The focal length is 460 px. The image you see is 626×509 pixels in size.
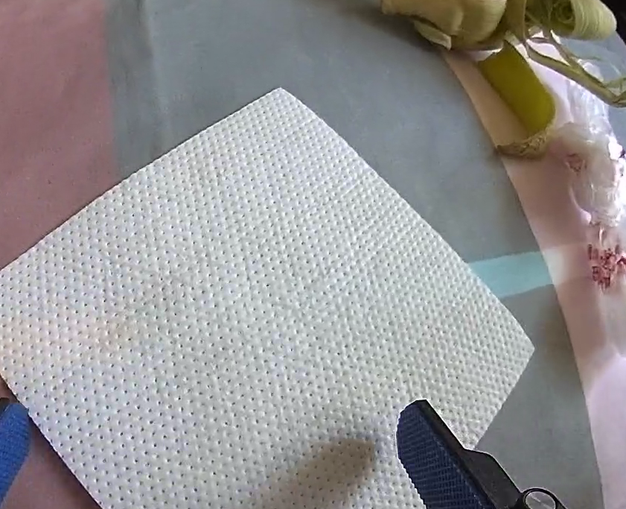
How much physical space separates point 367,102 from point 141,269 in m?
0.110

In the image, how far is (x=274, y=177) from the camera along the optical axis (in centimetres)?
14.8

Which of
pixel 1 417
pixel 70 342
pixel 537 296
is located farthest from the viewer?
pixel 537 296

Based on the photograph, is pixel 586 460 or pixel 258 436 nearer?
pixel 258 436

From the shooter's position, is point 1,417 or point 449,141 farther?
point 449,141

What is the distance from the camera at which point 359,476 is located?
117 millimetres

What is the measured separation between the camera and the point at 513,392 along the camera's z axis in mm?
144

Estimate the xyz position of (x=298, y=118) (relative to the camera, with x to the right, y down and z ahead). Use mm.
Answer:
(-4, -49, 162)

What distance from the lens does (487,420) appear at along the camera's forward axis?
0.137m

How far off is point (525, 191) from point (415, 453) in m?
0.130

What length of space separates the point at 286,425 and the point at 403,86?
0.146 metres

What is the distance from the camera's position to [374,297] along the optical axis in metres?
0.141

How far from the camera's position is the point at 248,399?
0.117 meters

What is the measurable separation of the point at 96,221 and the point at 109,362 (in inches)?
1.68

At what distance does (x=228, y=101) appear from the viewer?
0.156 meters

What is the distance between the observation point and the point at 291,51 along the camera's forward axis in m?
0.177

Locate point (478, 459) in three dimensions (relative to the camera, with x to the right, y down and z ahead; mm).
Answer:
(37, 42, 87)

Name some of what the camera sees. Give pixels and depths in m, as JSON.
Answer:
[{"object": "yellow-green cob", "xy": [519, 87], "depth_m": 0.202}, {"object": "white dimpled paper towel", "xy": [245, 346], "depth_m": 0.122}]
